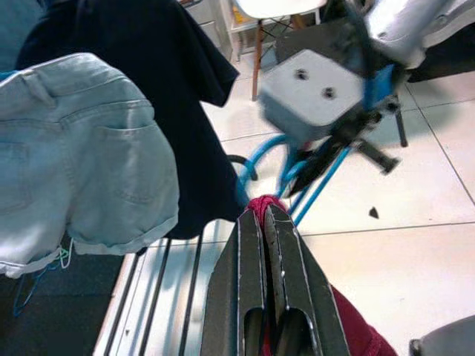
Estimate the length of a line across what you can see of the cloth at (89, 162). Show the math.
True size ~ 29.6 cm
Edge pixels: (89, 53), (89, 253)
Size in the image = 253 - 53 = 200 px
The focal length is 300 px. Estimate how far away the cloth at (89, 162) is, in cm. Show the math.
Distance = focal length * true size / size in the image = 300 * 29.6 / 200 = 44.4 cm
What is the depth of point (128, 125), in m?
0.46
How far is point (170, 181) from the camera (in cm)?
53.6
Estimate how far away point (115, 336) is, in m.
0.95
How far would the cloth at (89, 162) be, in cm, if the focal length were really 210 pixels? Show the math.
Distance = focal length * true size / size in the image = 210 * 29.6 / 200 = 31.1 cm
